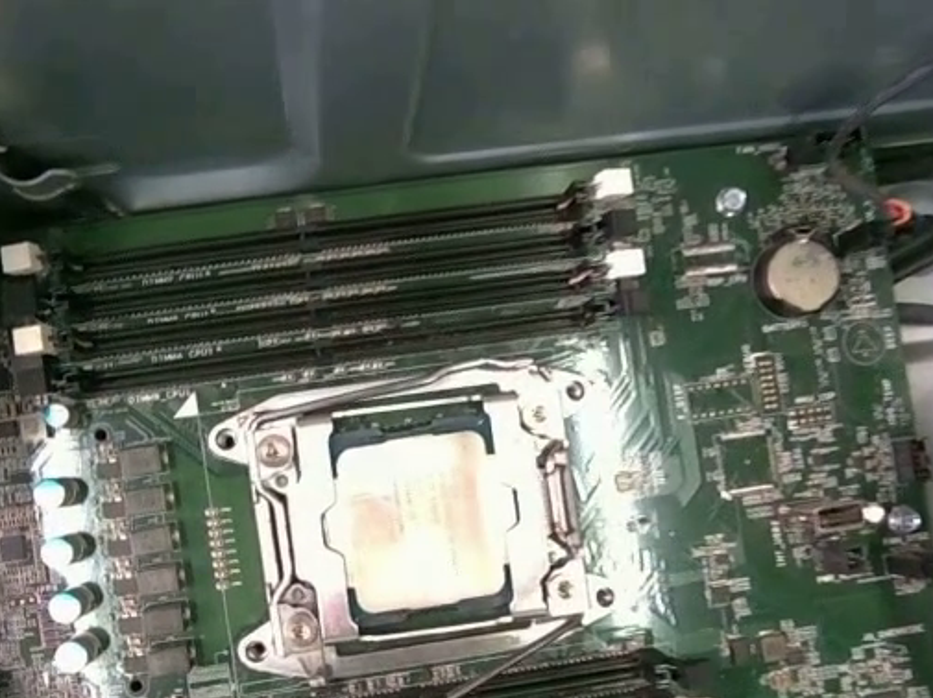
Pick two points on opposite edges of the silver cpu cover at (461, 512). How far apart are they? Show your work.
Real span ≈ 8.2 cm
Edges: (262, 541), (573, 497)
Span in the image = √((573 - 262)² + (541 - 497)²) = 314 px
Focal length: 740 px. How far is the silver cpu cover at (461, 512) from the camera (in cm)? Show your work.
Depth = focal length · real span / span in the image = 740 · 8.2 / 314 = 19.3 cm
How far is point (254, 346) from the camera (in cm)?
19.3
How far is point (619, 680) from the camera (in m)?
0.19
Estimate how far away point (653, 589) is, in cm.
19.8
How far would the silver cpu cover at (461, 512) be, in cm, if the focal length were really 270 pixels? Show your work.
Depth = focal length · real span / span in the image = 270 · 8.2 / 314 = 7.1 cm
